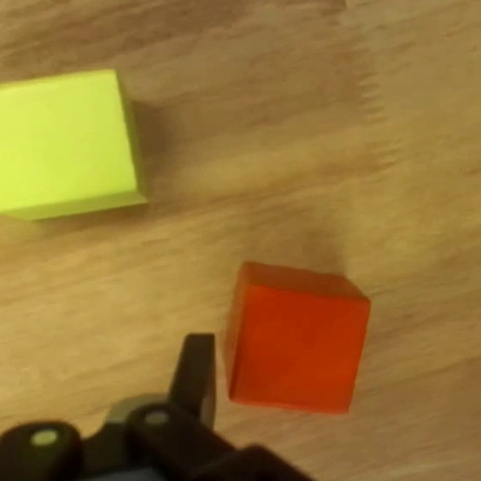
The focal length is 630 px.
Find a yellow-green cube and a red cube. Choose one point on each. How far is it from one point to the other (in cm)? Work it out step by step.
Yellow-green cube: at (57, 144), depth ≈ 14.3 cm
Red cube: at (299, 344), depth ≈ 16.1 cm
Difference across the image ≈ 7.3 cm
Depth difference = 16.1 − 14.3 = 1.8 cm
Total distance = √(difference across the image² + depth difference²) = √(7.3² + 1.8²) = 7.5 cm
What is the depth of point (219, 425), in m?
0.195
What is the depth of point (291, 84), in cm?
17.4
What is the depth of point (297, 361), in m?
0.162
